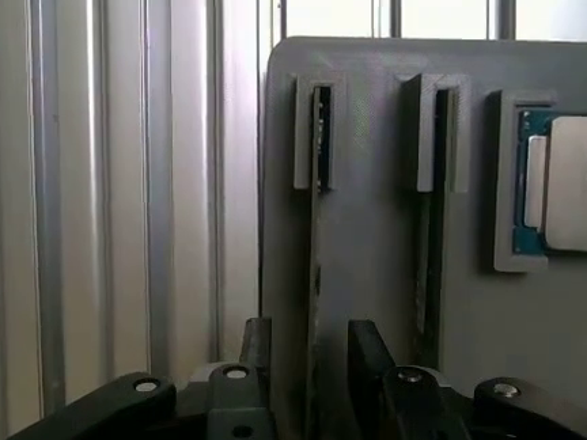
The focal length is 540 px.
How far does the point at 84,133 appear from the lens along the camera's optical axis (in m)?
0.183

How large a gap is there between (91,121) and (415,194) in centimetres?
11.5

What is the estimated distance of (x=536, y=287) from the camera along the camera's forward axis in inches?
7.33

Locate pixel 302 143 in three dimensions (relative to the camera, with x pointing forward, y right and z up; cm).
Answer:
(16.1, 0.3, 2.3)

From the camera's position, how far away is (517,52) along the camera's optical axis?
17.8cm

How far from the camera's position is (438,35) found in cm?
18.3

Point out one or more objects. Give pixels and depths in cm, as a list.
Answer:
- ram (317, 236): 17.3 cm

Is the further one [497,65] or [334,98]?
[497,65]

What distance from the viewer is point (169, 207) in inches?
7.40

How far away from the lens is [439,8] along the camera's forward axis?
182 mm

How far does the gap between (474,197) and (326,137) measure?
0.190 feet

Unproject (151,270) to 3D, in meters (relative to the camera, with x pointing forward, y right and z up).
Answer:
(0.190, -0.051, -0.018)

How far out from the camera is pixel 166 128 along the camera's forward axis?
18.5 cm

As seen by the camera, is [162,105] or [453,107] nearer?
[453,107]

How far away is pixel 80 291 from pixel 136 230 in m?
0.030

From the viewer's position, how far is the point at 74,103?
18.2cm

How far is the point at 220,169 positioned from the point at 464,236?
86mm
